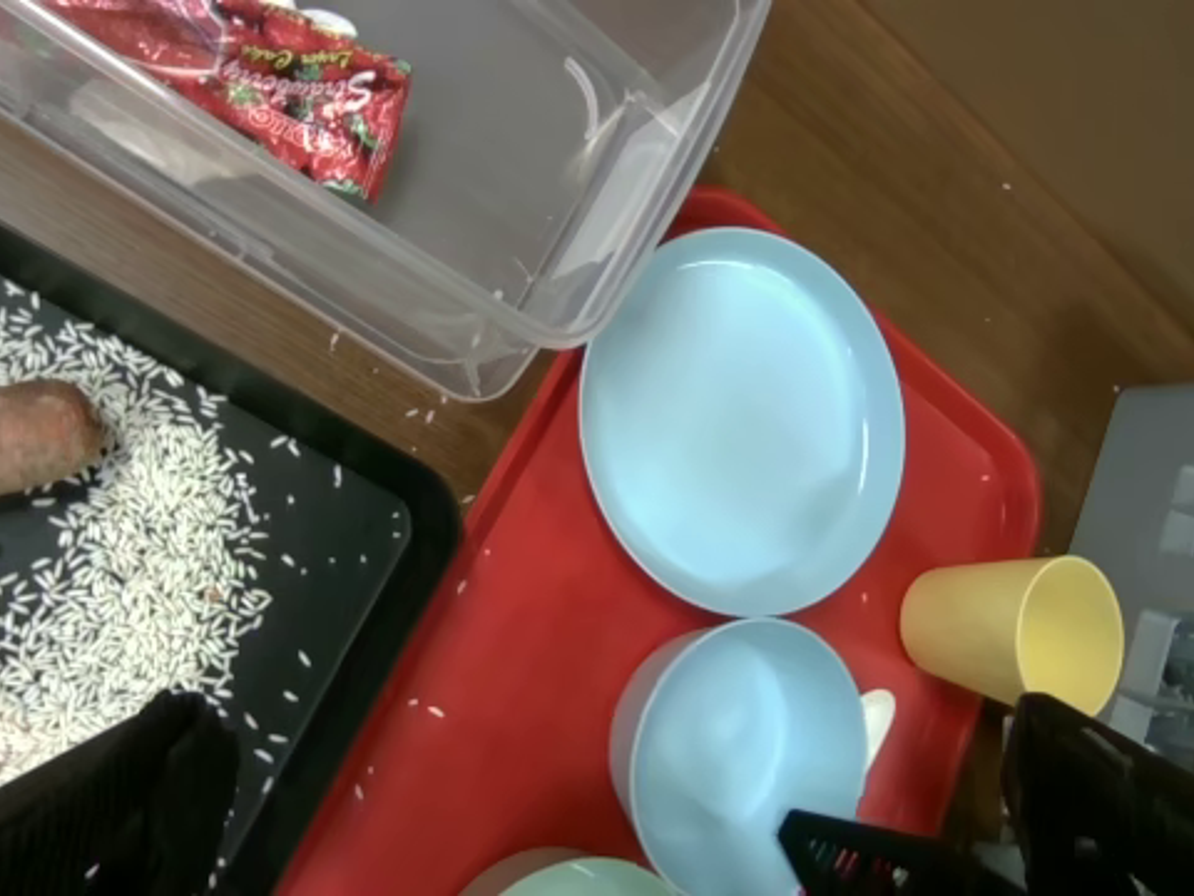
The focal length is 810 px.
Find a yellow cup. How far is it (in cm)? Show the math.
Location: (1011, 630)
Endpoints: (1002, 700), (1023, 562)
Apparent size = sqrt((1023 - 1002)**2 + (700 - 562)**2) = 140 px
Actual size ~ 6.5 cm
Distance from the camera = focal length * actual size / apparent size = 810 * 6.5 / 140 = 37.6 cm
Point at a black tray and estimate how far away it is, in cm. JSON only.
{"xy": [344, 613], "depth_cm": 31.5}
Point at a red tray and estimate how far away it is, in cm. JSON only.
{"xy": [471, 785], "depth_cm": 33.0}
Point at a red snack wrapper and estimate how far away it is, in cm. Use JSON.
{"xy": [272, 73], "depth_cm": 29.2}
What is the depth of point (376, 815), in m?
0.31
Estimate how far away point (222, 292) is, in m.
0.31
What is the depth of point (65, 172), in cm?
28.8
